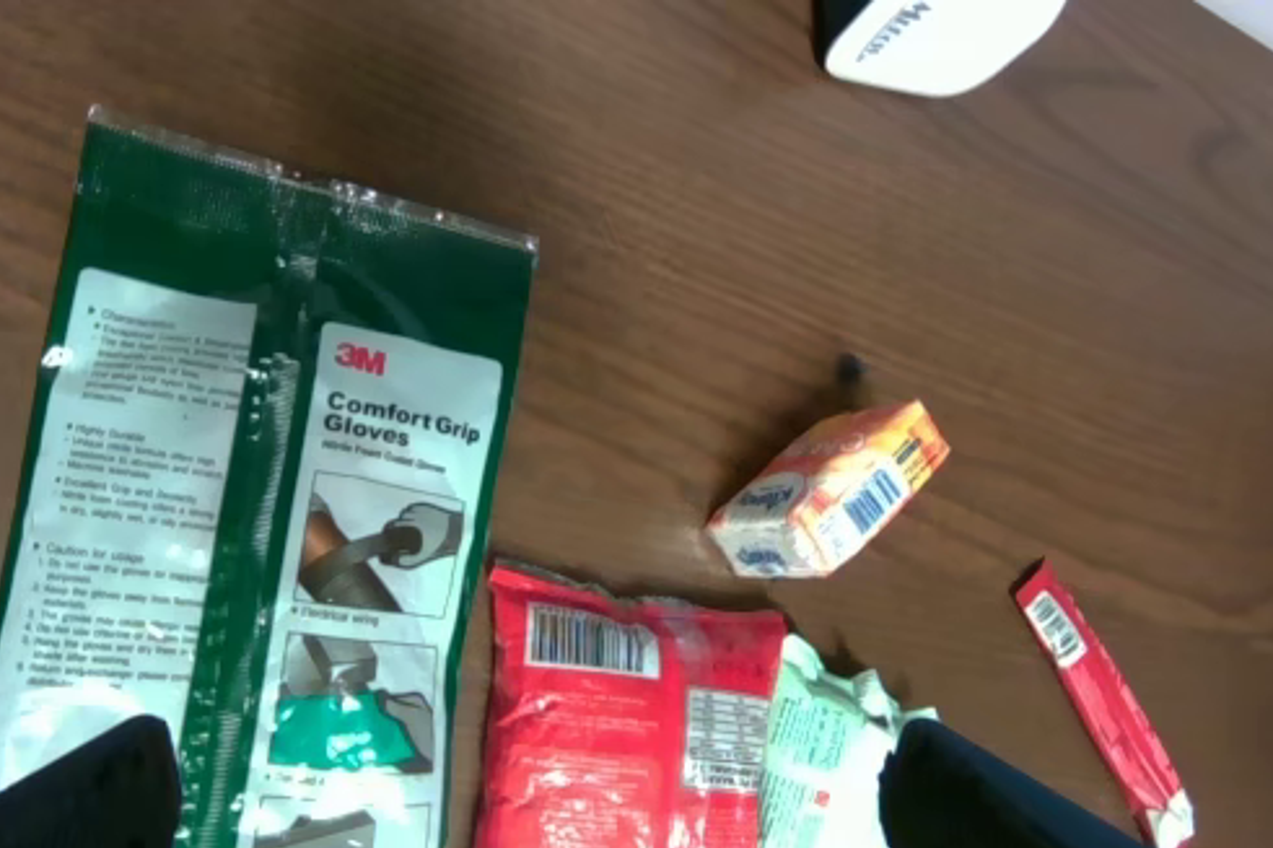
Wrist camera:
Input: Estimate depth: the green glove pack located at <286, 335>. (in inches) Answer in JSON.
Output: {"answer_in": 10.0}
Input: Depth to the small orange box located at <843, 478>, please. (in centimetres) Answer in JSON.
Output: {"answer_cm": 28.0}
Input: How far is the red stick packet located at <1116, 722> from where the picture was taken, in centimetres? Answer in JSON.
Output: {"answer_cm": 37.8}
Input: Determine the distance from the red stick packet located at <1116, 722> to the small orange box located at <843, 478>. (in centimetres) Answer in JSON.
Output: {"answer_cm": 22.0}
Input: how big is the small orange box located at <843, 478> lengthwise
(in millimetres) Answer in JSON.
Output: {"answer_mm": 86}
